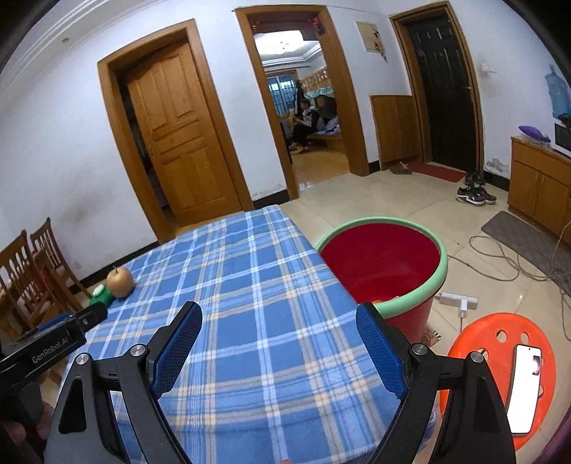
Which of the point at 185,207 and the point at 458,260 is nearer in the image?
the point at 458,260

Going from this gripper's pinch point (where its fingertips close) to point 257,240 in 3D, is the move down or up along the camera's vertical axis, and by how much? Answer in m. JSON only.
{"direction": "up", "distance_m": 0.044}

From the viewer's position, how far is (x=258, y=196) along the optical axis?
6.625 feet

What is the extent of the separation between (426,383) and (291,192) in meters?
2.12

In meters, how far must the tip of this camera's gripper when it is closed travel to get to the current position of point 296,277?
0.20

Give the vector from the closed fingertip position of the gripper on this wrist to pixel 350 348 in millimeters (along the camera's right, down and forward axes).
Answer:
(72, 71, 75)

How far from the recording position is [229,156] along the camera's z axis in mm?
1777

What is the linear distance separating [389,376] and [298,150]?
472.1 cm

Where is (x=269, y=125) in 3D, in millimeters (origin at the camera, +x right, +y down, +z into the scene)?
(-101, -1049, 1738)

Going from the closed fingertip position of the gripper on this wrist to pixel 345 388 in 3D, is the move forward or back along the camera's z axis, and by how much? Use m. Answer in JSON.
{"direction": "forward", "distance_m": 0.039}

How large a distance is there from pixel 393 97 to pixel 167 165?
8.444 ft

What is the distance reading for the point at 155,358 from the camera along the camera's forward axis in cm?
6.4

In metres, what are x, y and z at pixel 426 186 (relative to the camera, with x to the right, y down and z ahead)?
(1.366, -0.549, 1.695)

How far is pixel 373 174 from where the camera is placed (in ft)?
7.32

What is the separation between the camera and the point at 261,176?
194.0 cm

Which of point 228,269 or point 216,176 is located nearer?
point 228,269

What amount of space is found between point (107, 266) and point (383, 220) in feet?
8.06

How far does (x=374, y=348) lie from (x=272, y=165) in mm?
1991

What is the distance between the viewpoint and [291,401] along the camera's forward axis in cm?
17.1

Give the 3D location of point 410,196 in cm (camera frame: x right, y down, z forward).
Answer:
(109.2, -40.3, 160.4)

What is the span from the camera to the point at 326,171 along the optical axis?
2.72m

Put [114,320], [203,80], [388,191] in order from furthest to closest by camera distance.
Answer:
1. [388,191]
2. [203,80]
3. [114,320]

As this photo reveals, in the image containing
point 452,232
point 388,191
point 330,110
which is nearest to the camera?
point 452,232

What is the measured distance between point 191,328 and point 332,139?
408.7cm

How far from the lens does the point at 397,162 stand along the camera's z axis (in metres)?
2.26

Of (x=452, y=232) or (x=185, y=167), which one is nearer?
(x=452, y=232)

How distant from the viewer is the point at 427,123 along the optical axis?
6.579 ft
